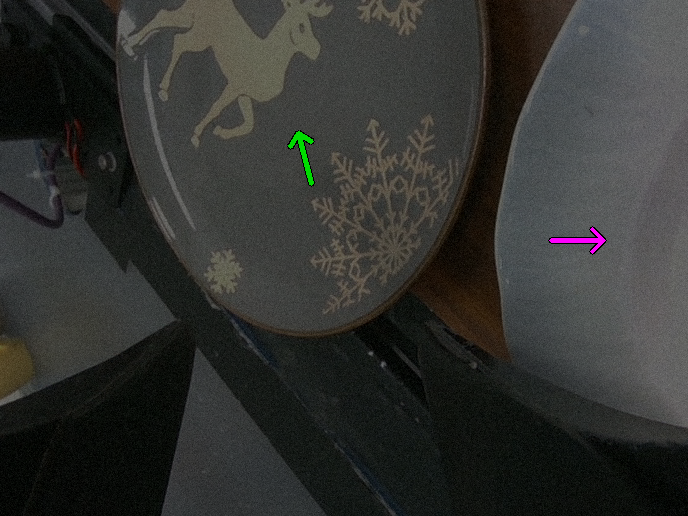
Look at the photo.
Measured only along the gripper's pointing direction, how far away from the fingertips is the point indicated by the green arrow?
about 10.0 centimetres
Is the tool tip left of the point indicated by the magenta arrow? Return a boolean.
true
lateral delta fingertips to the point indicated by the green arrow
left 0.3 centimetres
